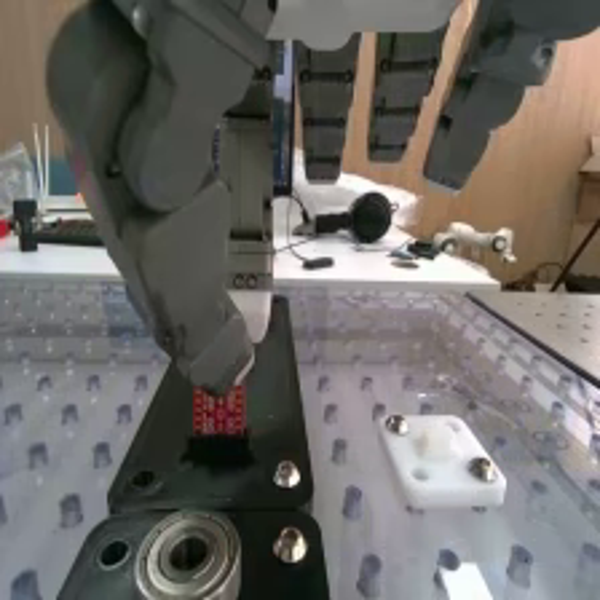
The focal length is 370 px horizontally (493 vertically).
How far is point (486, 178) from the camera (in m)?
2.636
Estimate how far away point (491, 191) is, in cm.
266.6
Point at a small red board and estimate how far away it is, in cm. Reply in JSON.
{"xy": [226, 416], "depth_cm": 14.1}
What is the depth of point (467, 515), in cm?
13.2
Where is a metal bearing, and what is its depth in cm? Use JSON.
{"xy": [188, 555], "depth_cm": 8.9}
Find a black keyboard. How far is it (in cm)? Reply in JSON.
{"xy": [73, 231], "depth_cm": 82.1}
